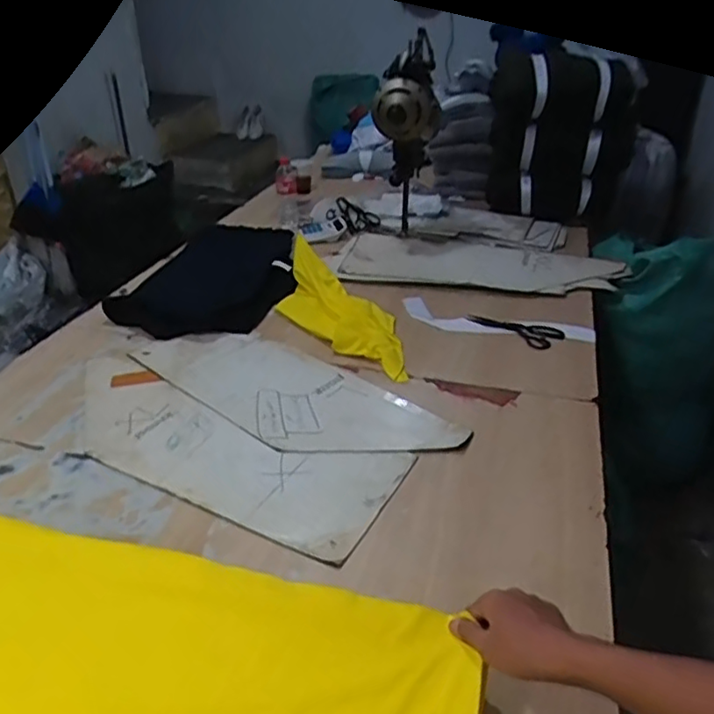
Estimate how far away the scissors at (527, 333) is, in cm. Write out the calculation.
Edges: (467, 319), (564, 333)
Real size across the view ~ 22.1 cm
Size in pixels = sqrt((564 - 467)**2 + (333 - 319)**2) = 98 px
Focal length ~ 630 px
Depth = focal length * real size / size in pixels = 630 * 22.1 / 98 = 142.1 cm
